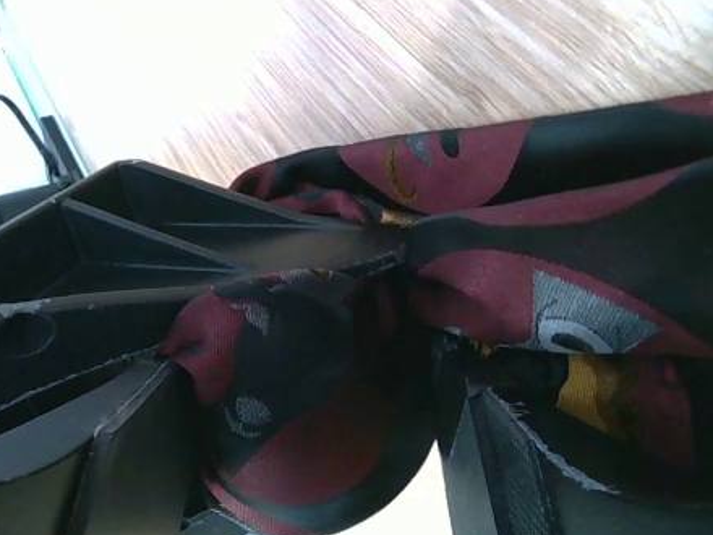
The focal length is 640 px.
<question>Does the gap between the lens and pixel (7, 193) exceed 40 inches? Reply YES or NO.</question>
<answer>NO</answer>
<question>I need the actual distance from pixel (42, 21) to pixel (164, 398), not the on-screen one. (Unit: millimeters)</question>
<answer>Straight line: 468 millimeters.</answer>
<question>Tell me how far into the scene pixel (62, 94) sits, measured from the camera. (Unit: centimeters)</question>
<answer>Somewhere near 48.9 centimeters.</answer>
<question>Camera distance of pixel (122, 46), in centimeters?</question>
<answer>About 31.3 centimeters from the camera.</answer>
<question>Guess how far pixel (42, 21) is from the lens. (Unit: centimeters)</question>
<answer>Maybe 46.9 centimeters.</answer>
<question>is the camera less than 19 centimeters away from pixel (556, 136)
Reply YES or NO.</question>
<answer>YES</answer>
